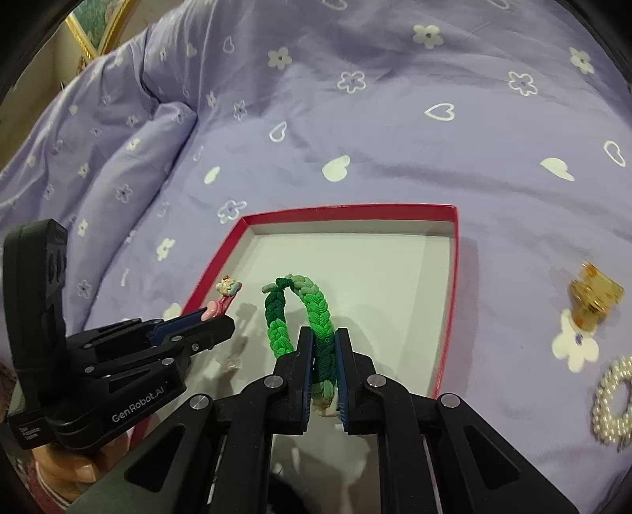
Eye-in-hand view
Comparing the surface at <232, 388> with the surface at <486, 346>, the object at greater depth is the surface at <232, 388>.
Comparing how far the surface at <322, 480> and the surface at <215, 191> are from the camera, the farther is the surface at <215, 191>.
Measured from the camera, the surface at <271, 106> is 13.6 in away.
Of the surface at <324, 134> and the surface at <303, 448>, the shallower in depth is the surface at <303, 448>.
distance from the surface at <215, 191> to the surface at <322, 480> is roughly 15.2 in
A straight line from the surface at <232, 388> to the surface at <303, 448> would be 3.0 in long.
